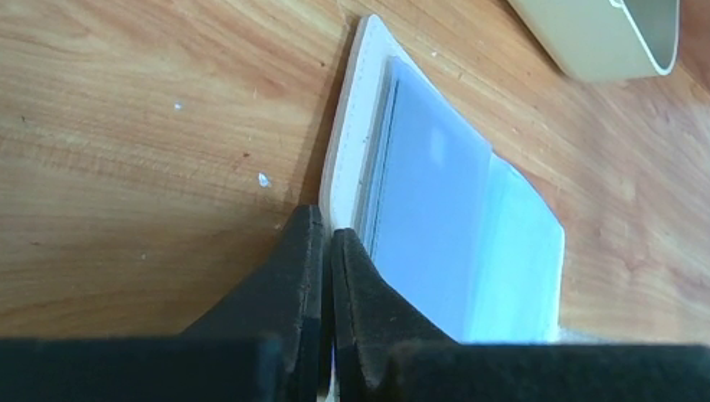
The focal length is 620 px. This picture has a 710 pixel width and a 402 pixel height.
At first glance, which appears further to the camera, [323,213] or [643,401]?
[323,213]

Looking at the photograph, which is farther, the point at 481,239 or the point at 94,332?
the point at 481,239

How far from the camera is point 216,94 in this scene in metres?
0.136

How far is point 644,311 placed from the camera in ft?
1.298

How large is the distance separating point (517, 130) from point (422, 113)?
8.0cm

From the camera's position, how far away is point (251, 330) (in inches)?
3.33

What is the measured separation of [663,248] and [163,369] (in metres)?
0.460

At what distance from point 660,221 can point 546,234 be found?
0.218 metres

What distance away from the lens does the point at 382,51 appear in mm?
179

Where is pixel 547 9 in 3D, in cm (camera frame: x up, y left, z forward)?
(7.5, -7.5, 24.1)

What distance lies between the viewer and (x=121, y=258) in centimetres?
11.8

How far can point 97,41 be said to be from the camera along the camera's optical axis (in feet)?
0.375

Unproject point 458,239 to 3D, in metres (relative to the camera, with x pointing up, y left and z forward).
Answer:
(-0.012, -0.034, 0.207)

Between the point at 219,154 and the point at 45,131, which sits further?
the point at 219,154

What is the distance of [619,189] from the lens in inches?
14.26

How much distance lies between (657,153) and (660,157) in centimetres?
1.1

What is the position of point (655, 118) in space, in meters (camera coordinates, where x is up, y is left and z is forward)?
(0.058, -0.209, 0.434)

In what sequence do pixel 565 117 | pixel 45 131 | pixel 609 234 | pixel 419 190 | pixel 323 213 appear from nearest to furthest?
pixel 45 131, pixel 323 213, pixel 419 190, pixel 565 117, pixel 609 234

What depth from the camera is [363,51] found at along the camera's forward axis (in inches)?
6.75

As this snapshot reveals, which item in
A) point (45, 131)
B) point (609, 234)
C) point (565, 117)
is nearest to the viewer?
point (45, 131)

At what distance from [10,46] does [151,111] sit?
29mm

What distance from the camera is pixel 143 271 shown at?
122mm

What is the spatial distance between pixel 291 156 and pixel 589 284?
219 millimetres
